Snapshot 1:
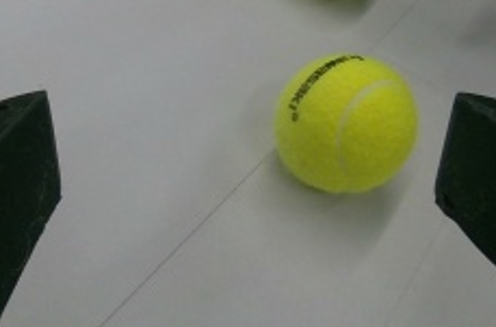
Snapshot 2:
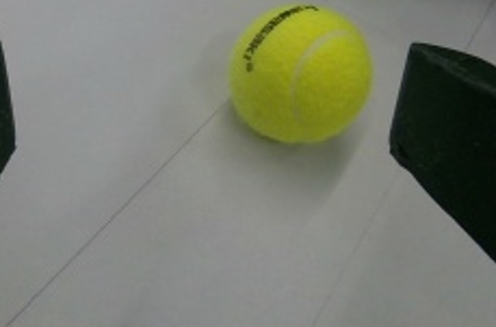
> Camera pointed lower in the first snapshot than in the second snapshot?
no
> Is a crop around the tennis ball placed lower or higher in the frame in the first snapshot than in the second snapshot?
lower
